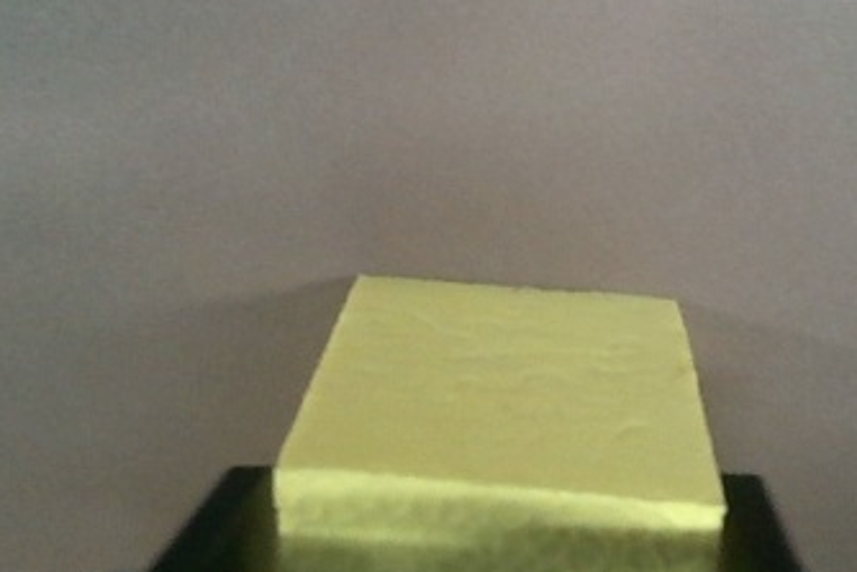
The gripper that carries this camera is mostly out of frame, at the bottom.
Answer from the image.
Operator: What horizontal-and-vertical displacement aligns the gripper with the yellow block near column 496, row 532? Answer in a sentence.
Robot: The horizontal and vertical correction to target the yellow block near column 496, row 532 is 3 mm to the right and 21 mm up.
